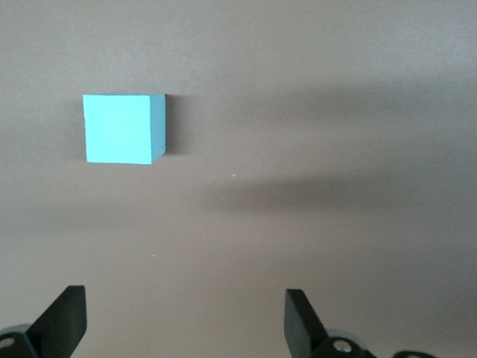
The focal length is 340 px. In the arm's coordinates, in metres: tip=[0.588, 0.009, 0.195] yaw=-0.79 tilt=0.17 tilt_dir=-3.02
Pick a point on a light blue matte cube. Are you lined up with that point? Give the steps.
Light blue matte cube: at (126, 124)
Spot straight below the gripper: (216, 195)
Offset right in the image ≈ -0.071 m
Offset up in the image ≈ 0.080 m
Image right, in the arm's axes = (cos(yaw), sin(yaw)) = (cos(-0.79), sin(-0.79)) = (0.704, -0.710)
Image up, in the arm's axes = (-sin(yaw), cos(yaw)) = (0.710, 0.704)
Move = offset right × image right + offset up × image up = -0.071 × (0.704, -0.710) + 0.080 × (0.710, 0.704) = (0.007, 0.107) m
New position = tip + move = (0.588, 0.009) + (0.007, 0.107) = (0.595, 0.116) m
Length of the move = √(0.007² + 0.107²) = 0.107 m
Lined up (within 0.02 m)? 0.107 ≥ 0.02, so no
